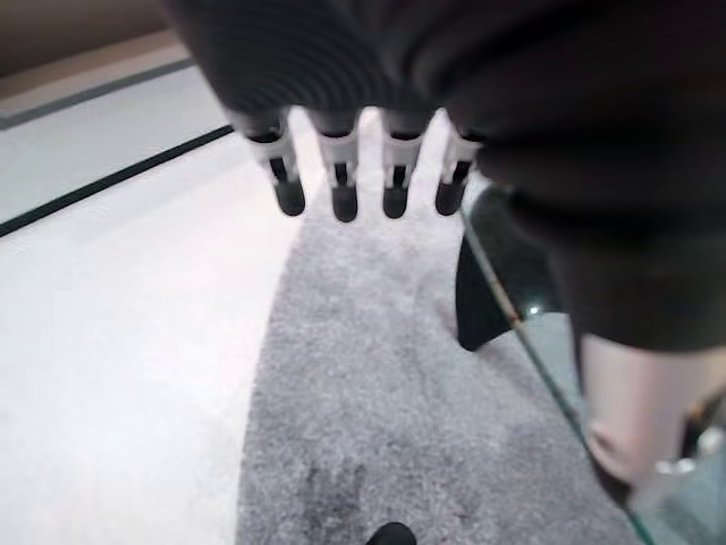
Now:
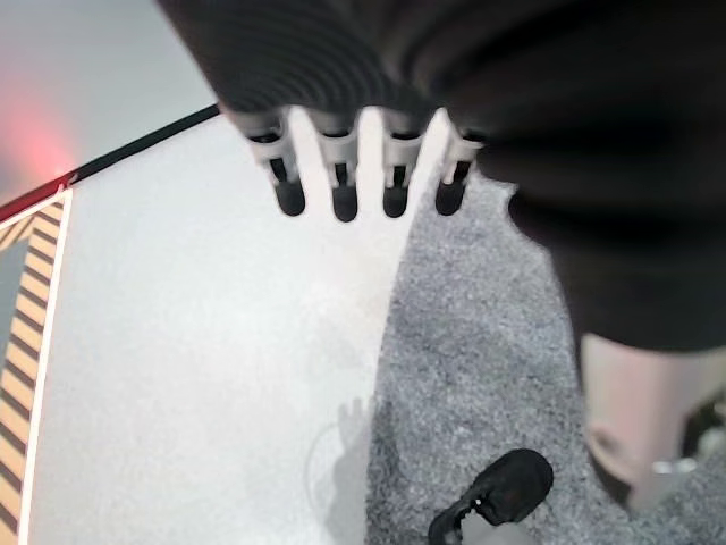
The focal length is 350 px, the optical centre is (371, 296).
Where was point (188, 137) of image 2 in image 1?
[8, 243]
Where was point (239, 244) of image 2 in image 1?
[70, 360]
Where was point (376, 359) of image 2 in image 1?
[236, 464]
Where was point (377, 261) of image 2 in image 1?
[233, 354]
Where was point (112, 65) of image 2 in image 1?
out of view
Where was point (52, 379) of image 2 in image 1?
out of view
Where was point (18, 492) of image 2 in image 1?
out of view
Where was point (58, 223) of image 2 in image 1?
out of view
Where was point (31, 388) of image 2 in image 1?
out of view
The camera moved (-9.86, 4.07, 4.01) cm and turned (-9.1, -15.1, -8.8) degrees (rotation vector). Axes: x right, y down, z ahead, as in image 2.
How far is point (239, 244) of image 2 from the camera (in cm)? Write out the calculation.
In image 1: (70, 360)
Lens distortion: small
Corrected for the turn = (70, 360) rotated by (9.1, 15.1, 8.8) degrees = (203, 265)
Shift in x = 203 - 239 = -36 px
Pixels from centre = 203 - 371 = -168 px
Depth = (focal length × move right - pixels from centre × move ahead) / shift = (350 × (-9.86) - (-168) × 4.01) / (-36) = (-3451 - (-673.68)) / (-36) = -2777.32 / (-36) = 77.1 cm
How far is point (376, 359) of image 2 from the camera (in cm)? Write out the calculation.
In image 1: (236, 464)
Lens distortion: small
Corrected for the turn = (236, 464) rotated by (9.1, 15.1, 8.8) degrees = (322, 378)
Shift in x = 322 - 376 = -54 px
Pixels from centre = 322 - 371 = -49 px
Depth = (focal length × move right - pixels from centre × move ahead) / shift = (350 × (-9.86) - (-49) × 4.01) / (-54) = (-3451 - (-196.49)) / (-54) = -3254.51 / (-54) = 60.3 cm
